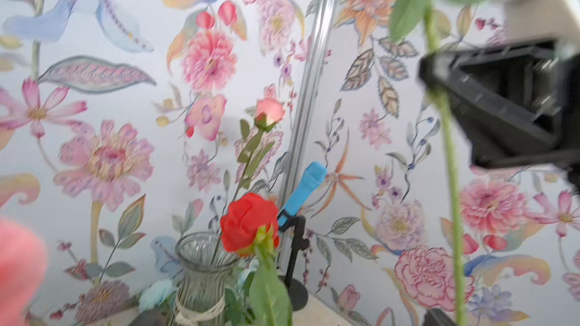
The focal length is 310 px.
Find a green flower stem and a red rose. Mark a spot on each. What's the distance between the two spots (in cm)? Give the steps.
Green flower stem: pixel (438, 96), depth ~ 18.6 cm
Red rose: pixel (252, 211), depth ~ 35.4 cm
Gap in the image plane ~ 16.3 cm
Depth gap = 35.4 - 18.6 = 16.8 cm
Distance = sqrt(gap in the image plane**2 + depth gap**2) = sqrt(16.3**2 + 16.8**2) = 23.4 cm
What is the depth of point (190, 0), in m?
0.566
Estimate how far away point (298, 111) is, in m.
0.881
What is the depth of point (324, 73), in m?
0.860
